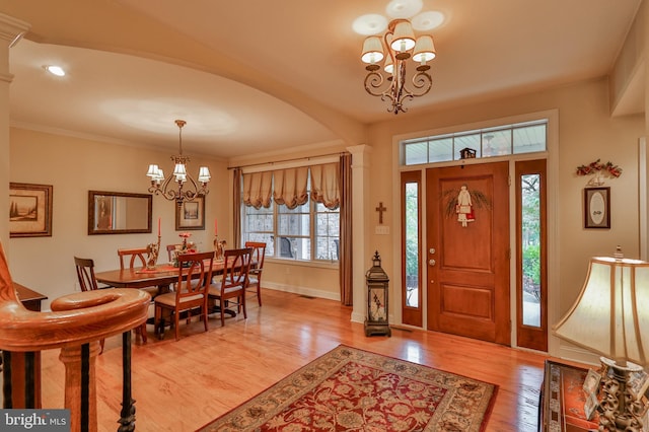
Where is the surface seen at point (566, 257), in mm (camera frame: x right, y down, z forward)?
(2414, 410, 3162)

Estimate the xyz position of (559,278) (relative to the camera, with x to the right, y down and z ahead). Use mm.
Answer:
(2367, 629, 3195)

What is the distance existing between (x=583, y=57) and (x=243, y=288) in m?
4.40

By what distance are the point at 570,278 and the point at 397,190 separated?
2048mm

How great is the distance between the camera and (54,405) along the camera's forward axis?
2.31 m

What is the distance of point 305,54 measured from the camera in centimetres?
260

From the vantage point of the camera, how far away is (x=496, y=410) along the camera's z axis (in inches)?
90.8

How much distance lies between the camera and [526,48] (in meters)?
2.51

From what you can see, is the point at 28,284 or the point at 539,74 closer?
the point at 539,74

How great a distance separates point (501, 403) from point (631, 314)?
163cm

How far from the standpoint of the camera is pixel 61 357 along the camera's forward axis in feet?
2.13

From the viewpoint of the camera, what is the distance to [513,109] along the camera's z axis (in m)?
3.44

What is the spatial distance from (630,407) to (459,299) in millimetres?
2629

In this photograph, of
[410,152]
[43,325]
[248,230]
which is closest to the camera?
[43,325]

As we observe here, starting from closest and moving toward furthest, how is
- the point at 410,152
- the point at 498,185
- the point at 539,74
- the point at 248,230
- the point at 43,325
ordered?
the point at 43,325 < the point at 539,74 < the point at 498,185 < the point at 410,152 < the point at 248,230

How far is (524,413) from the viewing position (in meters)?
2.26

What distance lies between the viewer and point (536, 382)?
2.69 metres

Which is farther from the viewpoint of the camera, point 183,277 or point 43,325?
point 183,277

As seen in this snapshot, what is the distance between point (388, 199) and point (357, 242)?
0.72 meters

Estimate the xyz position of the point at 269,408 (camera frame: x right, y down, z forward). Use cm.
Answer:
(-41, 142, 234)

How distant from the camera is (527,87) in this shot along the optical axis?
3234 mm

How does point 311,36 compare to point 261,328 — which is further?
point 261,328

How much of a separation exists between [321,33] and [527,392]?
126 inches
